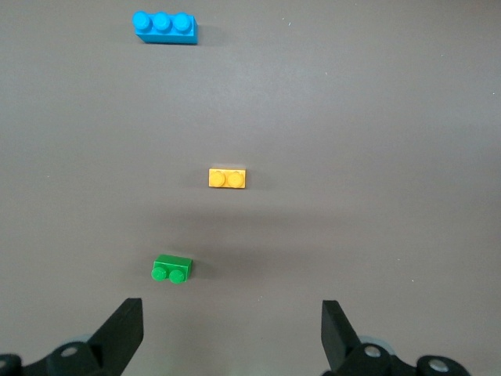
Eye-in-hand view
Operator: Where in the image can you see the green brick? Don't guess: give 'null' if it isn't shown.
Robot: (173, 269)
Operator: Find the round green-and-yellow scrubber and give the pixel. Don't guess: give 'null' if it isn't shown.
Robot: null
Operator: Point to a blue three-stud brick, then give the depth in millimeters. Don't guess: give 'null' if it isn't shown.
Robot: (165, 27), 452 mm
